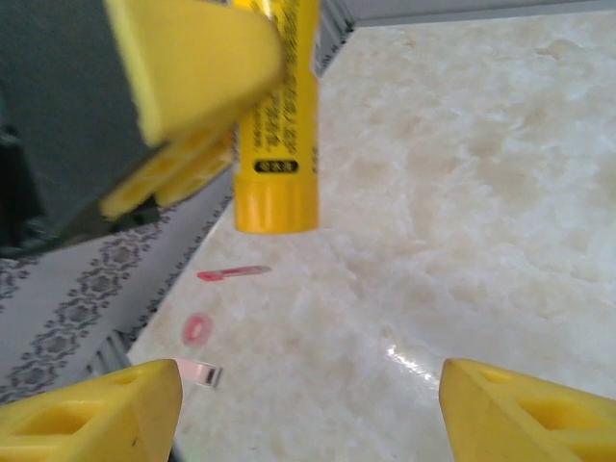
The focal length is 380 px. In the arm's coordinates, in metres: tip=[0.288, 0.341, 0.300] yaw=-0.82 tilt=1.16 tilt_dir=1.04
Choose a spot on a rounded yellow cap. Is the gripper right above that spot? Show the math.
Rounded yellow cap: pixel (281, 206)
Going straight down, the gripper lands at: (516, 461)
Offset right in the image ≈ 0.004 m
Offset up in the image ≈ 0.040 m
Image right, in the arm's axes = (cos(yaw), sin(yaw)) = (cos(-0.82), sin(-0.82)) = (0.682, -0.731)
Image up, in the arm's axes = (-sin(yaw), cos(yaw)) = (0.731, 0.682)
Move = offset right × image right + offset up × image up = 0.004 × (0.682, -0.731) + 0.040 × (0.731, 0.682) = (0.032, 0.024) m
Target = tip + move = (0.288, 0.341) + (0.032, 0.024) = (0.320, 0.365) m
Distance to move = √(0.032² + 0.024²) = 0.040 m
Lined up (within 0.02 m)? 0.040 ≥ 0.02, so no
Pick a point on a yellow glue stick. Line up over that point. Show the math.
Yellow glue stick: pixel (276, 146)
Going straight down, the gripper lands at: (516, 461)
Offset right in the image ≈ 0.010 m, after correcting for the viewing angle (in raw pixels, the point is left of the landing spot)
Offset up in the image ≈ 0.050 m
Image right, in the arm's axes = (cos(yaw), sin(yaw)) = (cos(-0.82), sin(-0.82)) = (0.682, -0.731)
Image up, in the arm's axes = (-sin(yaw), cos(yaw)) = (0.731, 0.682)
Move = offset right × image right + offset up × image up = 0.010 × (0.682, -0.731) + 0.050 × (0.731, 0.682) = (0.043, 0.027) m
Target = tip + move = (0.288, 0.341) + (0.043, 0.027) = (0.331, 0.368) m
Distance to move = √(0.043² + 0.027²) = 0.051 m
Lined up before moving (within 0.02 m)? 0.051 ≥ 0.02, so no
